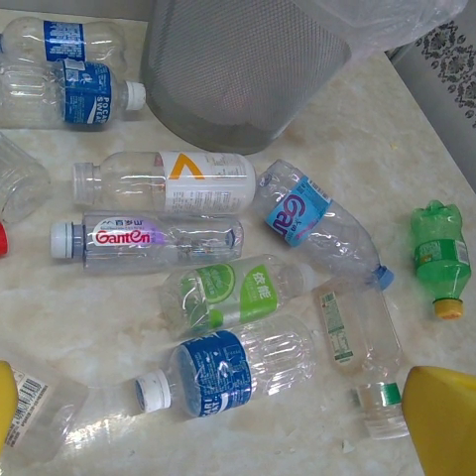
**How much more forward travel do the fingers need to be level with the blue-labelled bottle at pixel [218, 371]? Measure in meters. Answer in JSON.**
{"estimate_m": 0.168}

